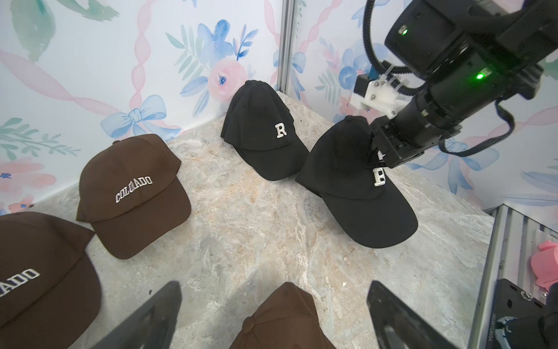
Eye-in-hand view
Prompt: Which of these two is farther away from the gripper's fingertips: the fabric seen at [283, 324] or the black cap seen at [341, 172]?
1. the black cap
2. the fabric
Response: 1. the black cap

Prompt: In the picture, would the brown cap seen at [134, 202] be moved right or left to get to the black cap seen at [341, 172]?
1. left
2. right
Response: 2. right

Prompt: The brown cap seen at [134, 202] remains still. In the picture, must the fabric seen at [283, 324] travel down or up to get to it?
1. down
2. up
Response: 2. up

